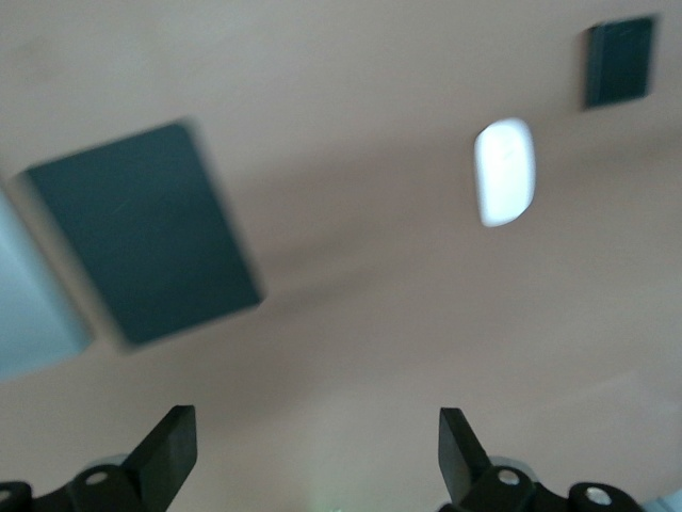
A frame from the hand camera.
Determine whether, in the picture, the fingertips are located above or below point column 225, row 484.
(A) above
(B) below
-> (A) above
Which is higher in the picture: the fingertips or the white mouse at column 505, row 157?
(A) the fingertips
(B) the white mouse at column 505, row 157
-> (B) the white mouse at column 505, row 157
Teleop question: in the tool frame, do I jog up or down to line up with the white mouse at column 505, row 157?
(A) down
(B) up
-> (B) up
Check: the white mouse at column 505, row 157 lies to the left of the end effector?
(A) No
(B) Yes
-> (A) No
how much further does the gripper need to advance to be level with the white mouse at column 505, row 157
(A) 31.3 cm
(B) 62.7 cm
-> (A) 31.3 cm
